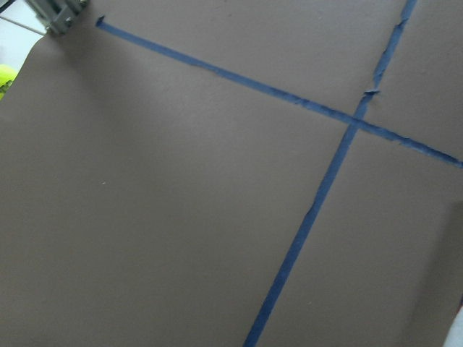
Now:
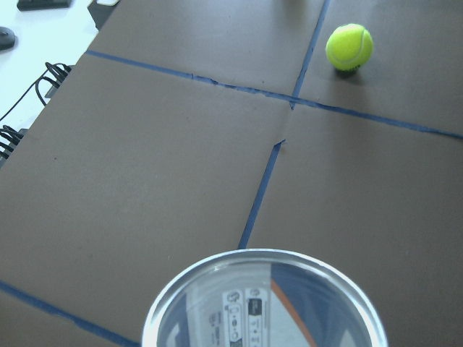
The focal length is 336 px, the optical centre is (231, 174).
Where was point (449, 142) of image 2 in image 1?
out of view
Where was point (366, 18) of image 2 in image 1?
out of view
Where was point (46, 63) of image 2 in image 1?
out of view
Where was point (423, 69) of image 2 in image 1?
out of view
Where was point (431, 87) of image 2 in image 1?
out of view
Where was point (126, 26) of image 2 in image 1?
out of view
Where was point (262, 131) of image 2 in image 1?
out of view
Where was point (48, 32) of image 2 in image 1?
out of view
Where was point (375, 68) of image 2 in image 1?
out of view
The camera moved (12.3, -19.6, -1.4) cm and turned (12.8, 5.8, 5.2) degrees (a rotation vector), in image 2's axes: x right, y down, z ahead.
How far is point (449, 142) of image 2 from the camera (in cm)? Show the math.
Match in image 1: out of view, so can't triangulate
Depth ~ 47.7 cm
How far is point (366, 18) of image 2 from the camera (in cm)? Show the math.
Match in image 1: out of view, so can't triangulate
Depth ~ 60.9 cm
